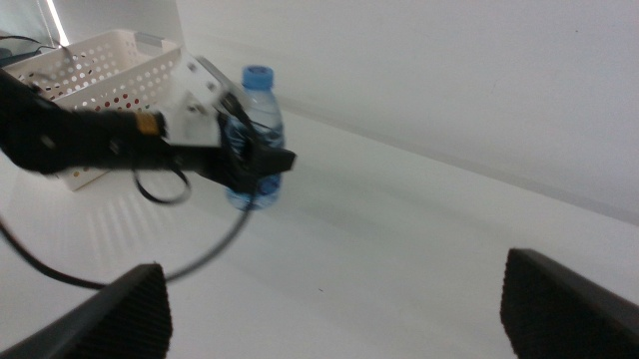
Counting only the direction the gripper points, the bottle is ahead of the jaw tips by 14 in.
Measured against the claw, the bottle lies left.
